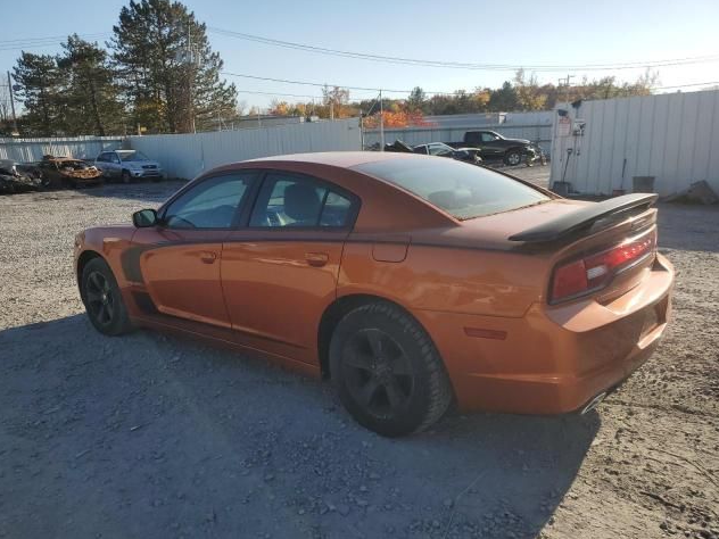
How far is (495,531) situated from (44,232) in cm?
1252

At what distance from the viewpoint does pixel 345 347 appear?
3.15 metres

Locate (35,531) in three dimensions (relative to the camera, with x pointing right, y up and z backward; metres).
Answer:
(-1.43, -1.16, -2.50)

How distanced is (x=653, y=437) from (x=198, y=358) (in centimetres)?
310

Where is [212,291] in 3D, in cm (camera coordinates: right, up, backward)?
(-100, -15, -385)

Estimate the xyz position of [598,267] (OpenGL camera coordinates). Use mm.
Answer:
(1123, 8, -2658)

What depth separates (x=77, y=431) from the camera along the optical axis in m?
3.34

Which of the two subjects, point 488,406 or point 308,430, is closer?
point 488,406

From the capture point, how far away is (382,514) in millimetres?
2510

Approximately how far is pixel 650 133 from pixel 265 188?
1249cm

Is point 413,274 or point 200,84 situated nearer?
point 413,274

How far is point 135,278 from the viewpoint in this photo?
14.7 feet

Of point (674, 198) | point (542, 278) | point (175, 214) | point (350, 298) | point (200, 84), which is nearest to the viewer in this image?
point (542, 278)

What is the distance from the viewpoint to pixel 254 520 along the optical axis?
2.50 meters

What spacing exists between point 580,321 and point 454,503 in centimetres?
99

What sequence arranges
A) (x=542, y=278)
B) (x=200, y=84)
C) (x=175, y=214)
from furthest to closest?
(x=200, y=84) → (x=175, y=214) → (x=542, y=278)

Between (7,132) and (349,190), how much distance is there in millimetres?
68440

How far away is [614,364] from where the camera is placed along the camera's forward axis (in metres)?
2.67

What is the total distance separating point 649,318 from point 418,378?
1.22 metres

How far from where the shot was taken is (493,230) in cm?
278

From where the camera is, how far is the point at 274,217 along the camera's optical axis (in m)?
3.56

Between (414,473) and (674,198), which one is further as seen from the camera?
(674,198)

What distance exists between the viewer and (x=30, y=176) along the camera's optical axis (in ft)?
83.9
